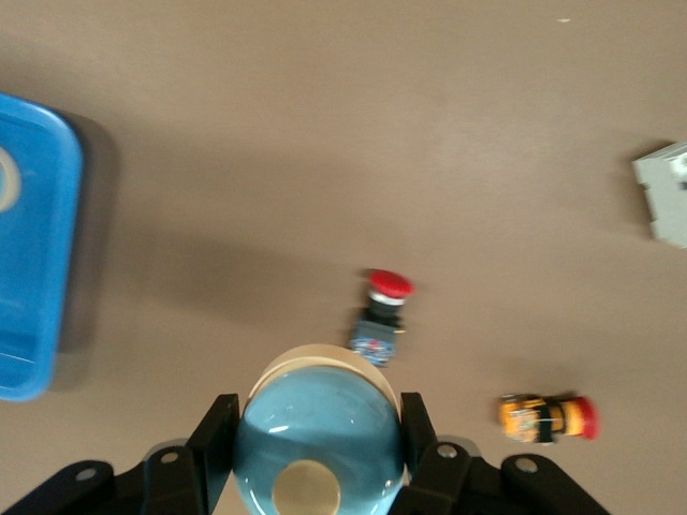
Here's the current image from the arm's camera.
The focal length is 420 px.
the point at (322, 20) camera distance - 32 centimetres
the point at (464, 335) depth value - 38 centimetres
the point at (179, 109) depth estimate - 34 centimetres
